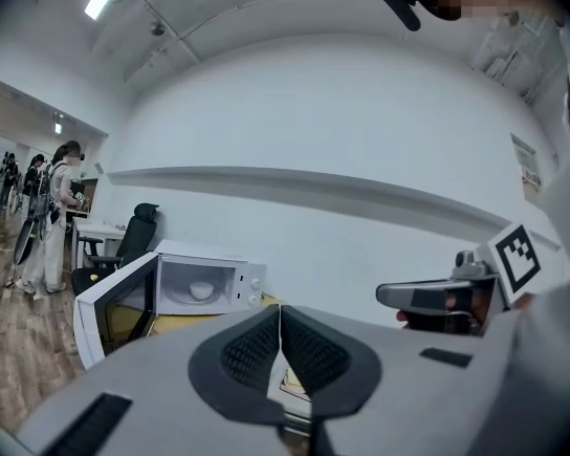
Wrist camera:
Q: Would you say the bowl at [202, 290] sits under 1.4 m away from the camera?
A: Yes.
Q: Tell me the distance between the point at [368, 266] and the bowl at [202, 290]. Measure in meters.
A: 0.860 m
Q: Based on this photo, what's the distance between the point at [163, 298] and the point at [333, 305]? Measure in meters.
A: They're about 0.869 m apart.
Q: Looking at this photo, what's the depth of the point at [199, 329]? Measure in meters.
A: Approximately 0.070 m.
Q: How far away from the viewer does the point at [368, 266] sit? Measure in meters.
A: I'd estimate 0.832 m.
